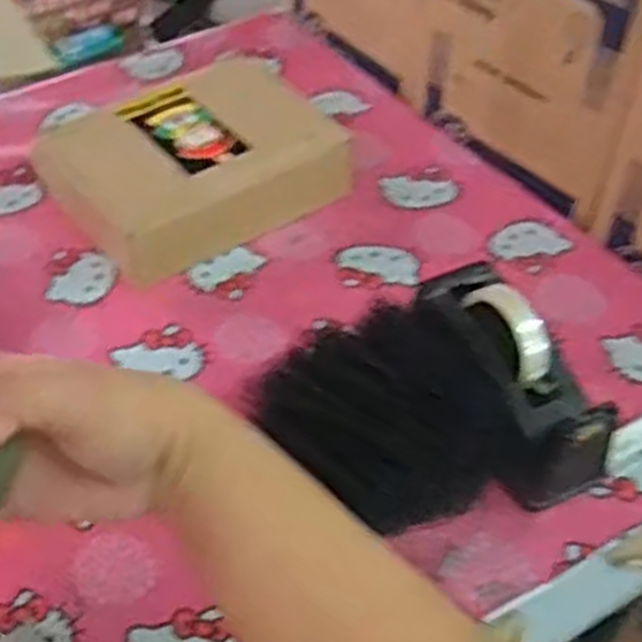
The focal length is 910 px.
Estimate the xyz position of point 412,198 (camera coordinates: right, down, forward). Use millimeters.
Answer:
(96, -128, 1016)

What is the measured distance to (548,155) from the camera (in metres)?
1.00

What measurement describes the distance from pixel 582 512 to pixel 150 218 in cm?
48.5

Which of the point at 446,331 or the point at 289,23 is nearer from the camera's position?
the point at 446,331

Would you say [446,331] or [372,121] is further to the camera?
[372,121]

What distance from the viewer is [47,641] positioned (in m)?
0.64

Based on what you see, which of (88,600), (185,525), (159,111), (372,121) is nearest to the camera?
(185,525)

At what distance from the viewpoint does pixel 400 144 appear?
109.3 centimetres

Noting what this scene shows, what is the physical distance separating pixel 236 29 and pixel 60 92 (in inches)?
10.09

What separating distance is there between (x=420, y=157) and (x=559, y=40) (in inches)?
7.95

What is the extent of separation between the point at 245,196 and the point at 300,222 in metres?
0.09

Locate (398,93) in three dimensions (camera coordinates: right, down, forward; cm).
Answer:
(9.1, -26.9, 116.4)

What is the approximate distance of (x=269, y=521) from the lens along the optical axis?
0.36 m

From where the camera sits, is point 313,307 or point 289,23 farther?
point 289,23

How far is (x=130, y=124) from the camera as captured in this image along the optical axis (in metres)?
0.97

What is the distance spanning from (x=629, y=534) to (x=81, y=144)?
26.50 inches

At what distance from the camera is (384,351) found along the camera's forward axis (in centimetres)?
76.3

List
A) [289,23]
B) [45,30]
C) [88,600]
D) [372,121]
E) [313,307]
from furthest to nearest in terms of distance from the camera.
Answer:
[45,30] → [289,23] → [372,121] → [313,307] → [88,600]

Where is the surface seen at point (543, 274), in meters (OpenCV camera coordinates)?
(0.215, -0.042, 0.923)

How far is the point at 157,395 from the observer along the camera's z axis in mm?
331

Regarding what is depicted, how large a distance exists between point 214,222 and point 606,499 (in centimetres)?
44.9

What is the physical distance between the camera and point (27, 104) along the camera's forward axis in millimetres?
1136

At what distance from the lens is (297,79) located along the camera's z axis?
118.1cm
